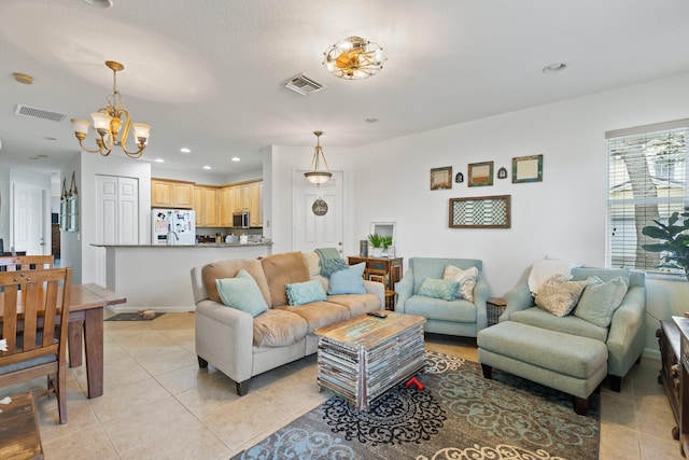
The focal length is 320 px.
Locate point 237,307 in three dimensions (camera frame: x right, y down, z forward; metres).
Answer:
(-0.86, 0.62, 2.57)

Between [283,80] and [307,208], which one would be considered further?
[307,208]

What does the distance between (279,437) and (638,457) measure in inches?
78.3

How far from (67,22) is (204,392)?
2.73 meters

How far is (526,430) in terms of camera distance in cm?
196

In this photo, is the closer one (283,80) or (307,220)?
(283,80)

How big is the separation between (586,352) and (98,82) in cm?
457

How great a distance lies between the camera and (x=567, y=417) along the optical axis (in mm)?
2098

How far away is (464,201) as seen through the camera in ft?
14.0

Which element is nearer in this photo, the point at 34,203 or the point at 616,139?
the point at 616,139

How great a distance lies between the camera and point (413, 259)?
4172mm

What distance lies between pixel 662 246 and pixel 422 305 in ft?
6.75

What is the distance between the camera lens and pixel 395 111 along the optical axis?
380cm

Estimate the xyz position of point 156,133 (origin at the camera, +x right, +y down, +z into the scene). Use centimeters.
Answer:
(-270, -139, 459)

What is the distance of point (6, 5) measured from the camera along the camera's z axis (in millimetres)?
1954

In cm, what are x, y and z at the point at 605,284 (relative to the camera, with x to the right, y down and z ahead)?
(220, 46, 269)

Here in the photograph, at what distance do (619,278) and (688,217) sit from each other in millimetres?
768

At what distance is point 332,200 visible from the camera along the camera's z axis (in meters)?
5.44

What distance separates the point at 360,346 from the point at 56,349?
1.88 m

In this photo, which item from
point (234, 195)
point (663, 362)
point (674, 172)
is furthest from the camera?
point (234, 195)

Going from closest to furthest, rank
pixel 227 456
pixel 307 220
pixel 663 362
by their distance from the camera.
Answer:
pixel 227 456 < pixel 663 362 < pixel 307 220

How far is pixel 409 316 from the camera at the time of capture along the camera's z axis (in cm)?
282

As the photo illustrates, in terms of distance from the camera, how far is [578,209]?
11.3ft
